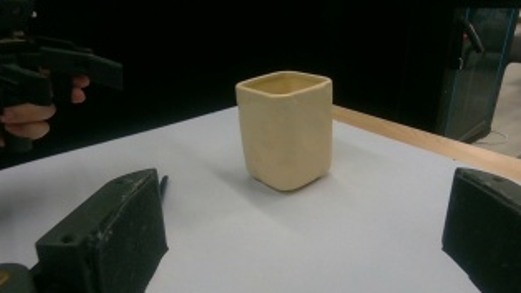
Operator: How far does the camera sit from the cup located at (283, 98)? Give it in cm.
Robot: 33.8 centimeters.
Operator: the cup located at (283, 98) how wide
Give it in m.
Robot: 0.099 meters.
